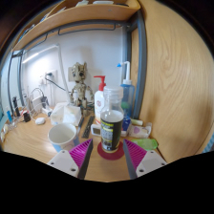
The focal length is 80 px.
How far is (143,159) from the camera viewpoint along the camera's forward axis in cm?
7.6

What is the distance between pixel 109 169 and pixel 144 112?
0.260 metres

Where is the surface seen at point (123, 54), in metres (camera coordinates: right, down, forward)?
(0.096, -0.307, 0.422)

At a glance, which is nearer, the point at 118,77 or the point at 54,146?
the point at 54,146

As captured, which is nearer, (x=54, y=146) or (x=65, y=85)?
(x=54, y=146)

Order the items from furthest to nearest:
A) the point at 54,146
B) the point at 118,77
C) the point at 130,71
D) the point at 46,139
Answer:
the point at 118,77
the point at 130,71
the point at 46,139
the point at 54,146

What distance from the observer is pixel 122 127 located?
30.1cm

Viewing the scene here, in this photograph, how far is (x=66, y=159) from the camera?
0.232 ft

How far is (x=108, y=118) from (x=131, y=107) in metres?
0.250

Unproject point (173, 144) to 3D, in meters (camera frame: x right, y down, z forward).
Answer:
(0.184, 0.107, 0.156)

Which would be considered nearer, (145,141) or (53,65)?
(145,141)

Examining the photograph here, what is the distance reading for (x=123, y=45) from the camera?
15.63 inches

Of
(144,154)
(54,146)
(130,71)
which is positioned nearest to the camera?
(144,154)

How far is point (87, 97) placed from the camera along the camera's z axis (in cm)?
49.8

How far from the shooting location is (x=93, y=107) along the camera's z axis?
1.463ft

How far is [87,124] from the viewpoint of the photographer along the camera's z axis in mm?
344

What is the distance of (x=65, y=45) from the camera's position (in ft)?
1.175

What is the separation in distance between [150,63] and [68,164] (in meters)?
0.352

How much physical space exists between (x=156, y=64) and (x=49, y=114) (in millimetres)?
511

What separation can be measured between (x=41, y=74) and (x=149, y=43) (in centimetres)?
64.5

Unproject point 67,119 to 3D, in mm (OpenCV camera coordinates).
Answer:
(-161, 54, 305)

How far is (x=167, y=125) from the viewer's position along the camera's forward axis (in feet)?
0.633

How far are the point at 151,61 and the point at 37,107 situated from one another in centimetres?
63.9
